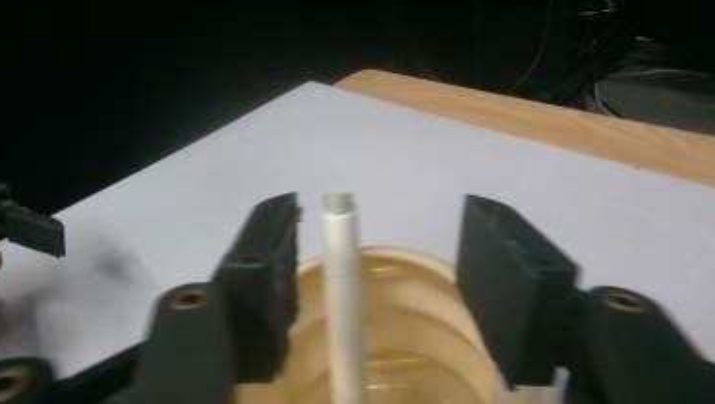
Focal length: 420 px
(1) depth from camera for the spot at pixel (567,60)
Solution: about 147.0 centimeters
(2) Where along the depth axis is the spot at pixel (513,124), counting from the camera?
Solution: about 42.3 centimeters
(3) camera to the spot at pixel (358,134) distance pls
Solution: about 42.7 centimeters
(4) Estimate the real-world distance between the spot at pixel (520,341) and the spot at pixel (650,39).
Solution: about 221.4 centimeters
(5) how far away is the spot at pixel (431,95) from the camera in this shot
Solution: about 51.0 centimeters
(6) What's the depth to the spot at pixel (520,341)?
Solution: about 7.6 centimeters
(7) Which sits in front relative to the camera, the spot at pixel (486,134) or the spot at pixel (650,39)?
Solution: the spot at pixel (486,134)
